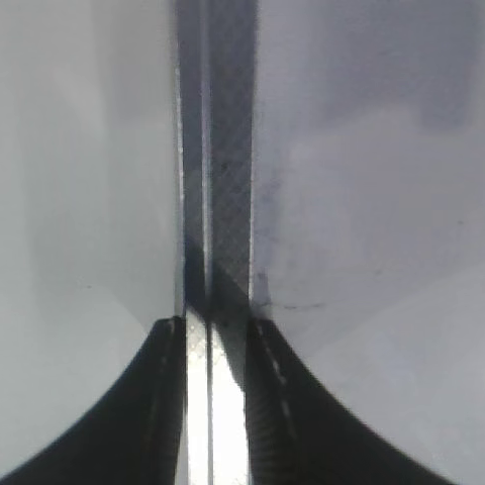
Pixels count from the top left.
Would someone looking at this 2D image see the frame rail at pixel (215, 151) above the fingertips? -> Yes.
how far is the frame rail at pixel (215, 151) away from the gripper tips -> Close to 5.0 cm.
